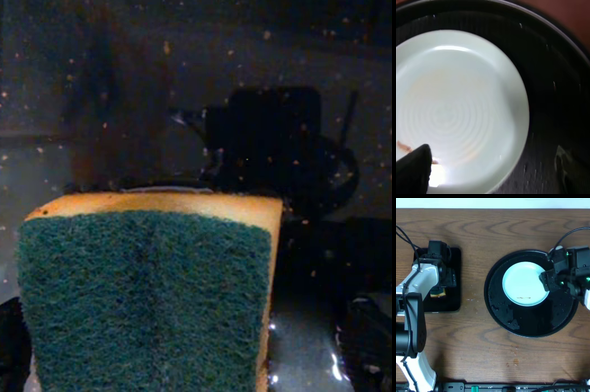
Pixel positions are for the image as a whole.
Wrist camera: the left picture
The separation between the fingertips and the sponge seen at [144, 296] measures 24 mm.
